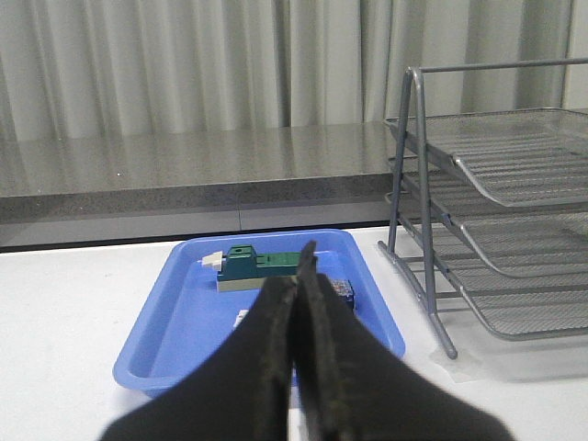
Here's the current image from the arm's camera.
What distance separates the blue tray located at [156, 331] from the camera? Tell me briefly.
Depth: 47.8 cm.
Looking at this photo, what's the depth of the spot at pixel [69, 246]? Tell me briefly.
Roughly 75.7 cm.
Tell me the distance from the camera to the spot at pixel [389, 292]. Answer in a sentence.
It's roughly 56.2 cm from the lens.
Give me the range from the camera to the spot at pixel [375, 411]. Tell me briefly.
Close to 6.3 cm.
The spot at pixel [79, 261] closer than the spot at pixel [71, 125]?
yes
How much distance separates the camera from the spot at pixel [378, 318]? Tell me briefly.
Roughly 45.6 cm.
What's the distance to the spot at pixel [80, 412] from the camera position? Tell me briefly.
Close to 39.6 cm.
